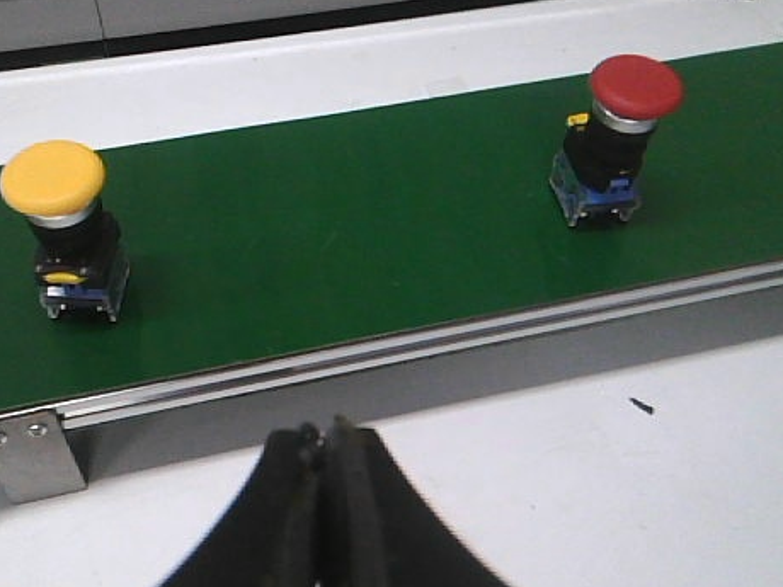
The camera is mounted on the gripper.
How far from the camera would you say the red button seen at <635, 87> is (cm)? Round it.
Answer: 34cm
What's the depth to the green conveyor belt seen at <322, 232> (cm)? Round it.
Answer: 40cm
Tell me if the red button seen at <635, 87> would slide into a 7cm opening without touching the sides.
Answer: yes
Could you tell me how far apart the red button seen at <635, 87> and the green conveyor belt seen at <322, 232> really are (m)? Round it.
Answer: 0.15m
